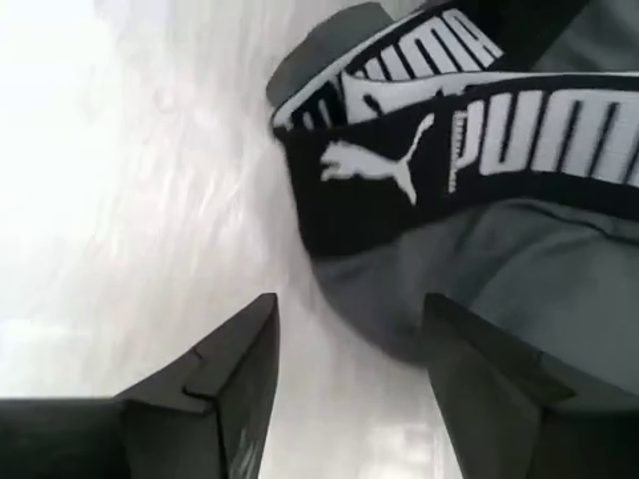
At what distance from the camera does the grey cloth at pixel x=547, y=268 appear, in m? Roughly is fine.
0.15 metres.
What distance is the spot at pixel x=370, y=409 from the camera at, in m? Roughly is fine.
0.15 metres.
How much extra depth does the spot at pixel x=241, y=282 have over the spot at pixel x=246, y=338, in m? Roughly is fine.
0.08 metres.
Estimate how far from the lens the spot at pixel x=68, y=174 is. Give it in m. Roughly is fine.
0.16 metres.
What's the range from the camera to the spot at pixel x=39, y=108, in m? Roughly is fine.
0.17 metres.
Under 0.07 metres from the camera, the spot at pixel x=463, y=226? Write 1 for yes and 0 for no.
0
i need the depth for the spot at pixel x=257, y=237
Give it in m. Roughly is fine.
0.16 metres.
